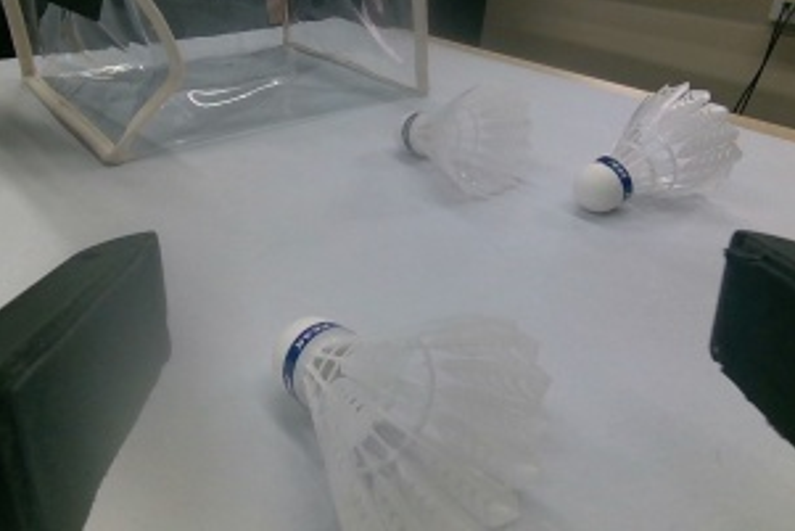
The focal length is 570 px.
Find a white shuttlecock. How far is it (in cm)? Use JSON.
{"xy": [677, 154], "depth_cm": 28.6}
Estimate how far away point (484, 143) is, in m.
0.317
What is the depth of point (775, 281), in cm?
7.5
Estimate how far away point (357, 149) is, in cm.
36.0
